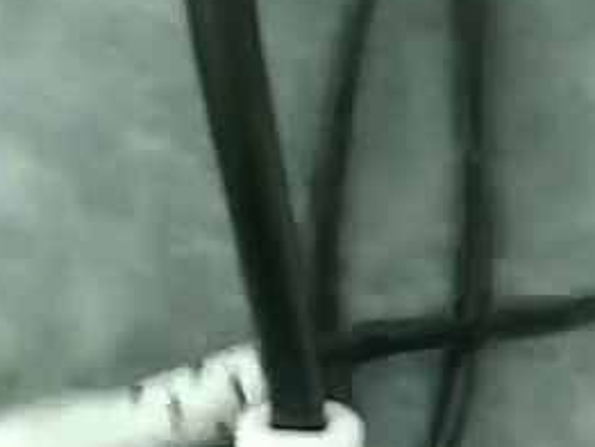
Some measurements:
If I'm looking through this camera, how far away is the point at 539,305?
Approximately 0.122 m
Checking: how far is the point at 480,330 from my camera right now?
Approximately 0.122 m
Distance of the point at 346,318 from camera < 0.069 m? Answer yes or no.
No
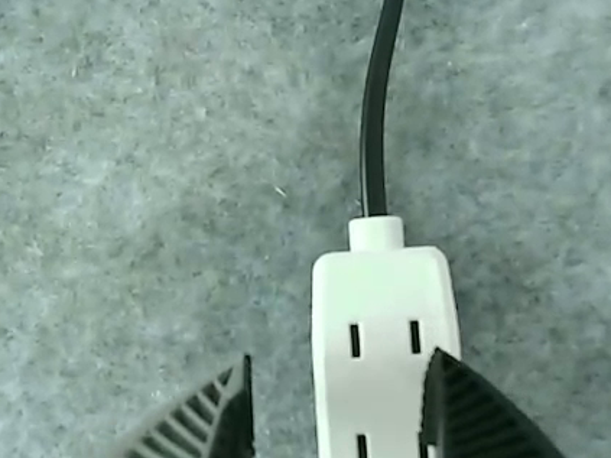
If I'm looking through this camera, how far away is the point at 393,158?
Approximately 0.137 m
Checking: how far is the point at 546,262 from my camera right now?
Approximately 0.132 m
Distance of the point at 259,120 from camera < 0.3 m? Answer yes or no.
Yes
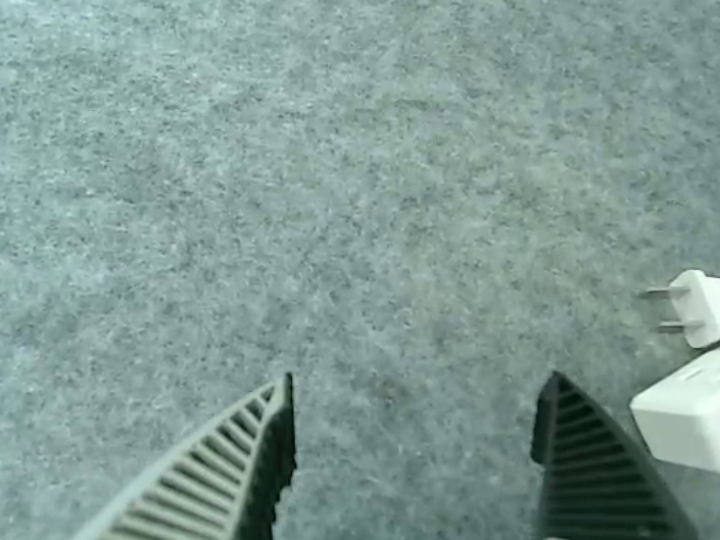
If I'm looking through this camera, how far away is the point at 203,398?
Approximately 0.155 m
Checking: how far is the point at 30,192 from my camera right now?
Approximately 0.158 m
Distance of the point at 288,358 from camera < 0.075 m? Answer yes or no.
No
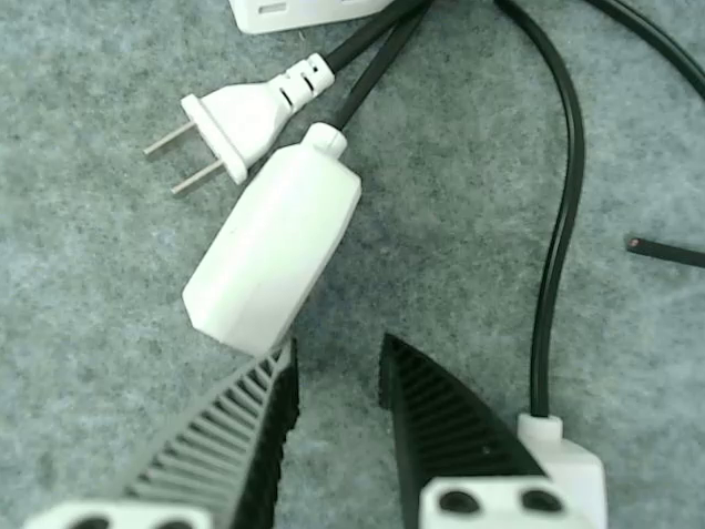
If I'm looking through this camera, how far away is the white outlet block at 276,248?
Approximately 0.110 m
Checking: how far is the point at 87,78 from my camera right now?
Approximately 0.130 m
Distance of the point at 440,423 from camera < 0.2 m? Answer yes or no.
Yes
